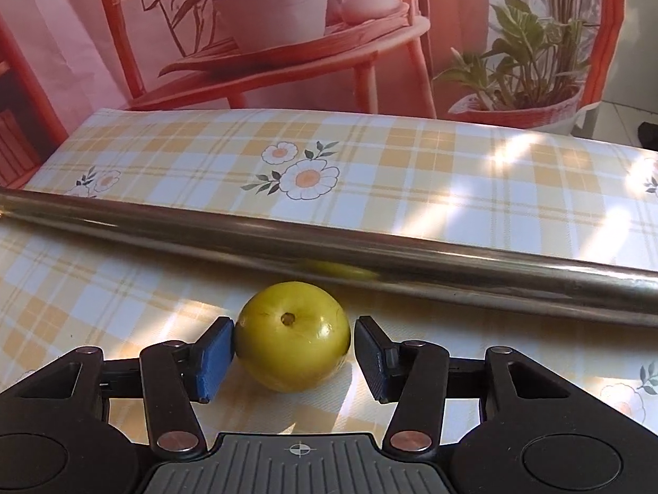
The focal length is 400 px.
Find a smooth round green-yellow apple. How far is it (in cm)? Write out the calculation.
Position in the image: (291, 331)
Edges: (243, 365), (341, 306)
Size in the image = sqrt((341 - 243)^2 + (365 - 306)^2) = 114 px
True size: about 4.5 cm
Depth = focal length * true size / size in the image = 400 * 4.5 / 114 = 15.8 cm
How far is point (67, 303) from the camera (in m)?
0.231
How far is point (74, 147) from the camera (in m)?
0.383
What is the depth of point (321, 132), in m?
0.294
